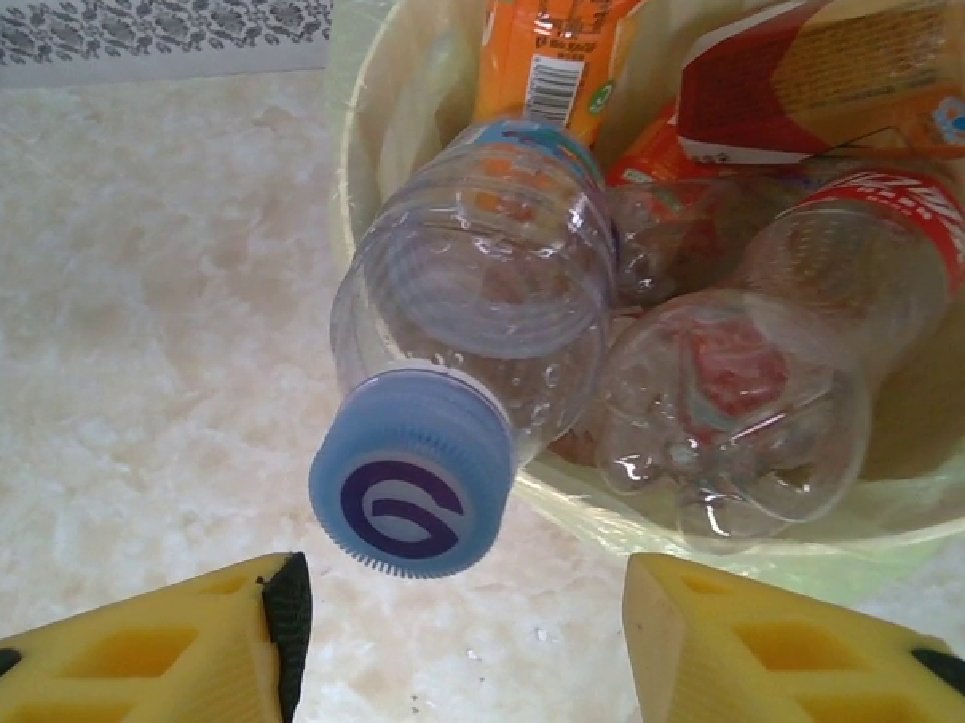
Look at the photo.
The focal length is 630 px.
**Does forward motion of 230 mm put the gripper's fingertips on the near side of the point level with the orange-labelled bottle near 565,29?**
nope

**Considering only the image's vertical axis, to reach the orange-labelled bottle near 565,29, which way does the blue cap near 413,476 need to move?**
up

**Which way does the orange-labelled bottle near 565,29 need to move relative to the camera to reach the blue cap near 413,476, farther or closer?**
closer

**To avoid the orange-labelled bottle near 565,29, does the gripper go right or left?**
left

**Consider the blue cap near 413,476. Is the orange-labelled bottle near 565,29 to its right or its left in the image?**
right

